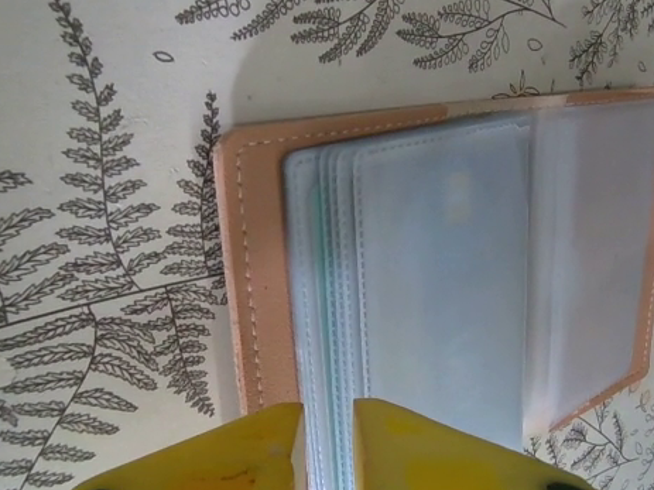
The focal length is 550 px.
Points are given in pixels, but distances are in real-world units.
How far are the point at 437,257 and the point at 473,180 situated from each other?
19 millimetres

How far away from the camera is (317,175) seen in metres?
0.101

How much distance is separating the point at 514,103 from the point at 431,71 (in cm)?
3.2

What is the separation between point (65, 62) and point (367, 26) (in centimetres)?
6.0

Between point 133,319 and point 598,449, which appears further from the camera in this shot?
point 598,449

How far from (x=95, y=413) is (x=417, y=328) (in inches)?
2.60

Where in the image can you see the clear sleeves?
(427, 269)

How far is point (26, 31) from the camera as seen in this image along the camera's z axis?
77 mm

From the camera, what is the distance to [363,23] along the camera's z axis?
0.111 metres

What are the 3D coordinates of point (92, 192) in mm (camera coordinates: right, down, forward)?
(-38, -8, 87)

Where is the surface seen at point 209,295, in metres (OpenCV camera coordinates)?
(-0.022, 0.010, 0.104)

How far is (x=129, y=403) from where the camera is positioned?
99 millimetres

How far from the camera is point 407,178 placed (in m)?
0.110

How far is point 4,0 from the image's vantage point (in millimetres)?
74

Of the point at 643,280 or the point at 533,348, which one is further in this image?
the point at 643,280

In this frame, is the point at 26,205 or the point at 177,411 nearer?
the point at 26,205

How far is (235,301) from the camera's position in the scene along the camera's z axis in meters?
0.101

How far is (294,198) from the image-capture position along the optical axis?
10.0 centimetres
